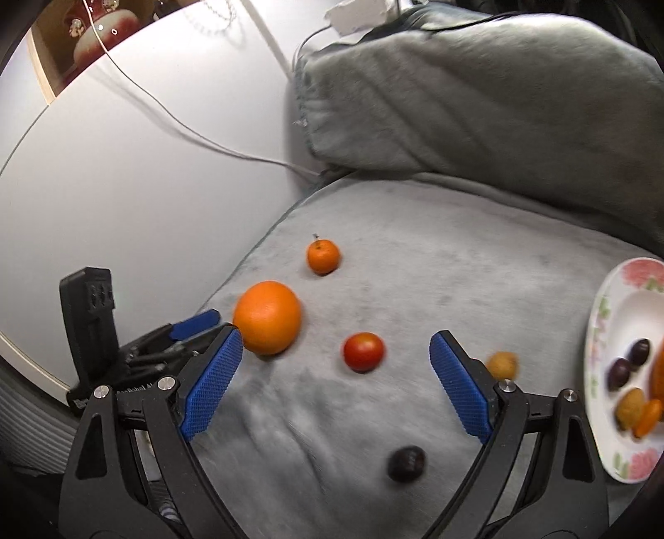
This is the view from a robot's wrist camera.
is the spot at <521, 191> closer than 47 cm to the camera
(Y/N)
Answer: Y
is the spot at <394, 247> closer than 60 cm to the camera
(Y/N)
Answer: Y
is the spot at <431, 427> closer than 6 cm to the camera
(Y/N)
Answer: N
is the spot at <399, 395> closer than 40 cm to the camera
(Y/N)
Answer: Y
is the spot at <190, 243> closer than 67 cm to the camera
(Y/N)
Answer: Y
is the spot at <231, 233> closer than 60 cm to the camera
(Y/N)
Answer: Y
